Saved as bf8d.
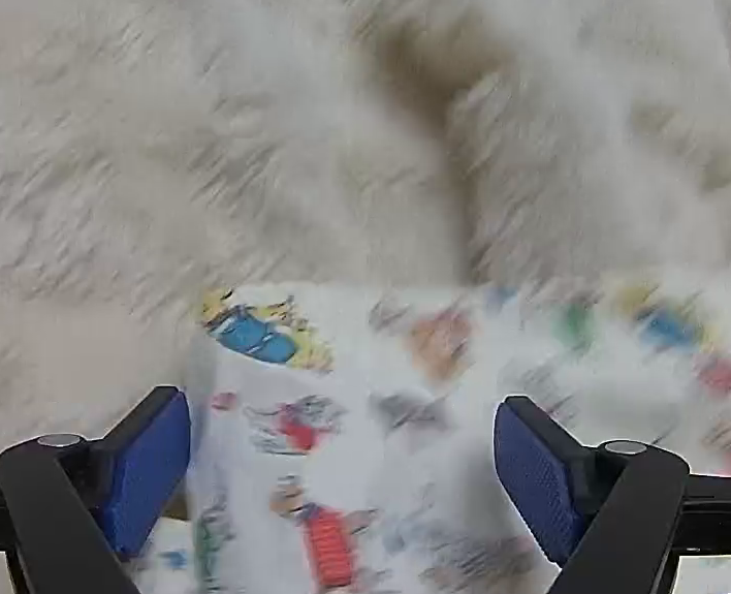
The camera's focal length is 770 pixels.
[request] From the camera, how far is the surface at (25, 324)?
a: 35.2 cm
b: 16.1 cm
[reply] b
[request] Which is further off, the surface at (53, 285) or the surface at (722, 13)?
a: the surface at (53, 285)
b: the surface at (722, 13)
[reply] b
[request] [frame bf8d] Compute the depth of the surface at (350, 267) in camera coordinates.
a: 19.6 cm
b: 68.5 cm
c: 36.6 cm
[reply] a
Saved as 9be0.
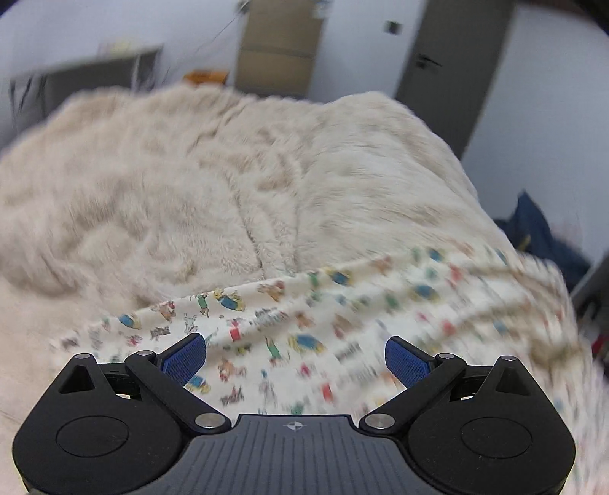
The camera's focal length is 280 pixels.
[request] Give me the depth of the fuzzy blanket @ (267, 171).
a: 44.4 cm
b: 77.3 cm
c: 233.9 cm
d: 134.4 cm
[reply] a
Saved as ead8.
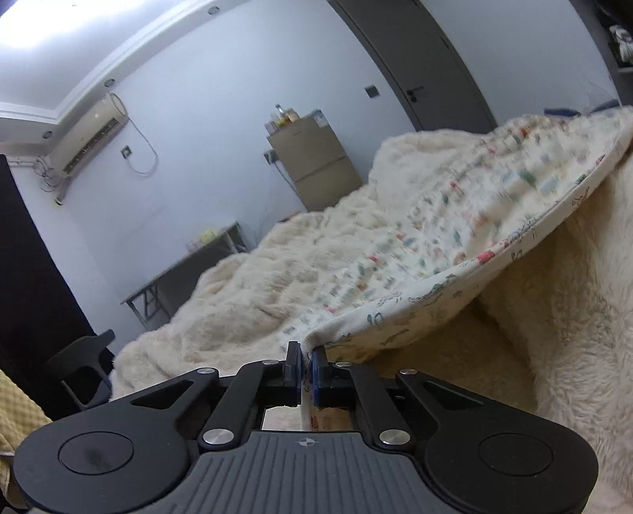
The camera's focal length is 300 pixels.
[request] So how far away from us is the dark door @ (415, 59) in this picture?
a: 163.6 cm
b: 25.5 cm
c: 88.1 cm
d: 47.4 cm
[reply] a
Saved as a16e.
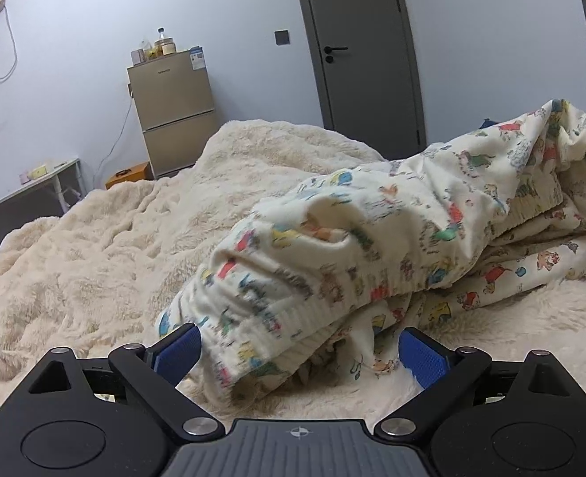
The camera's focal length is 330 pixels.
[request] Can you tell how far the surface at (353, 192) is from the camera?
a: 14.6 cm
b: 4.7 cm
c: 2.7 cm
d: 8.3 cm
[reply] a
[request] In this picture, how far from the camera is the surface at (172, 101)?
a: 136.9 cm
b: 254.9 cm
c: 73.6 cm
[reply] a
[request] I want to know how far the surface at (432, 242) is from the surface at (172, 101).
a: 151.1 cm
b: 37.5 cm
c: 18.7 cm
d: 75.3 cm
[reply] a
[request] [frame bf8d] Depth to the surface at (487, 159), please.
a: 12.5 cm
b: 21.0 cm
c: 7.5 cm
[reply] b
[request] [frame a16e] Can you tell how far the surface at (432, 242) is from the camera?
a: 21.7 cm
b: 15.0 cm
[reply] b
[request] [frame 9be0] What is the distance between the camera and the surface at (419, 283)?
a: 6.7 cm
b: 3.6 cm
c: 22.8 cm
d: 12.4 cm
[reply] c
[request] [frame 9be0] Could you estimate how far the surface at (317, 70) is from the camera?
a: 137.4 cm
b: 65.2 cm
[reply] a
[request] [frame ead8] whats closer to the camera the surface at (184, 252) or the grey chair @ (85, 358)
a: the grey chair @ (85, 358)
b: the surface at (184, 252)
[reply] a
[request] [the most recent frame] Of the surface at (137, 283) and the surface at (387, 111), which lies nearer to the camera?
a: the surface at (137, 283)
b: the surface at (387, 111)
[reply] a
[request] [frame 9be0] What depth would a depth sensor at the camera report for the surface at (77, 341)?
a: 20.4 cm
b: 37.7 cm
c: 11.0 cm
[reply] a
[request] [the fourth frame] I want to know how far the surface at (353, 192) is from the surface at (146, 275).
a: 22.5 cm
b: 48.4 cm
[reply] b
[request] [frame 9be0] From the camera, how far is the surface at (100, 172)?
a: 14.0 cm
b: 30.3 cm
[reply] b
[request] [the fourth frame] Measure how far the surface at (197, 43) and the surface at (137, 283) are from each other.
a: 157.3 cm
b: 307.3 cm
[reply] a
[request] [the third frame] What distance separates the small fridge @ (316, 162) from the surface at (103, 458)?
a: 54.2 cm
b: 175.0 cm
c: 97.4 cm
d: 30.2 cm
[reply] b
